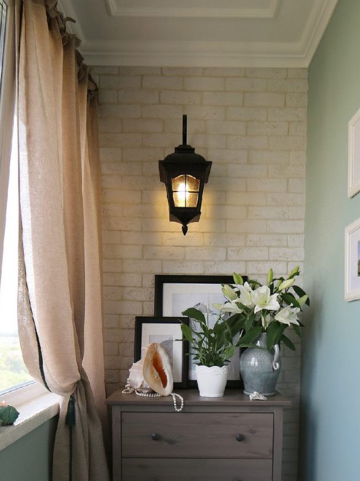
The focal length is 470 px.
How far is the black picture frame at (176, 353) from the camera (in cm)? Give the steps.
Edges: (176, 317), (176, 387)
True span ≈ 37.3 cm
Span in the image = 387 − 317 = 70 px
Depth = focal length × true span ÷ span in the image = 470 × 37.3 ÷ 70 = 250.4 cm
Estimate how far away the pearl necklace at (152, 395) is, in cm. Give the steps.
Edges: (125, 385), (184, 405)
True span ≈ 29.8 cm
Span in the image = √((184 − 125)² + (405 − 385)²) = 62 px
Depth = focal length × true span ÷ span in the image = 470 × 29.8 ÷ 62 = 225.9 cm
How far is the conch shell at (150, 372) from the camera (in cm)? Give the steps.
Edges: (157, 343), (157, 395)
True span ≈ 25.5 cm
Span in the image = 395 − 343 = 52 px
Depth = focal length × true span ÷ span in the image = 470 × 25.5 ÷ 52 = 230.5 cm
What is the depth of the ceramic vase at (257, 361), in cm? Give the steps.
Edges: (263, 333), (263, 396)
True span ≈ 31.0 cm
Span in the image = 396 − 333 = 63 px
Depth = focal length × true span ÷ span in the image = 470 × 31.0 ÷ 63 = 231.3 cm
